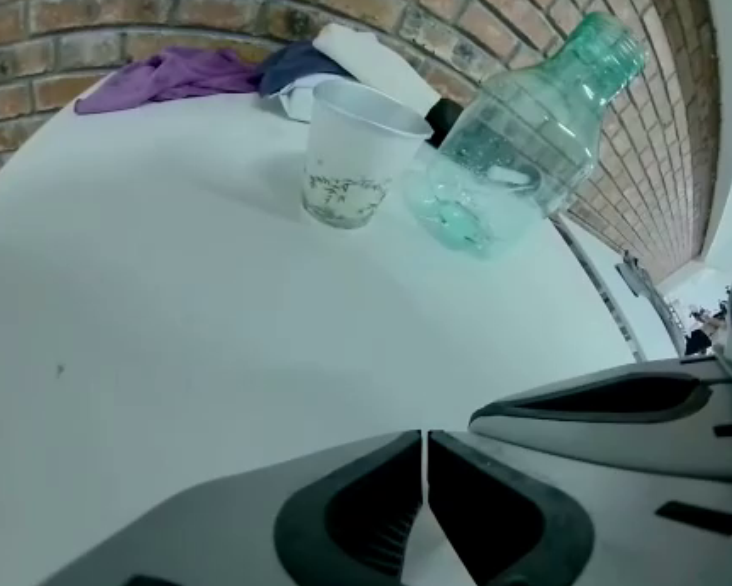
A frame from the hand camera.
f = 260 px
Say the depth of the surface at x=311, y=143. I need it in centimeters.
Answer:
14.2 centimeters from the camera.
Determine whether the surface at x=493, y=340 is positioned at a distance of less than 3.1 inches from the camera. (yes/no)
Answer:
No
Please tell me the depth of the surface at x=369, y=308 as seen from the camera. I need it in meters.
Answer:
The surface at x=369, y=308 sits about 0.165 meters away.
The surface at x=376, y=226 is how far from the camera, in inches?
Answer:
Around 8.4 inches.
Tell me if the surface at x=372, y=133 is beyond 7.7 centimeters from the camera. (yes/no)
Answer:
Yes
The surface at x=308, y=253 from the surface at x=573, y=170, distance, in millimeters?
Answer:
Just about 215 millimeters.
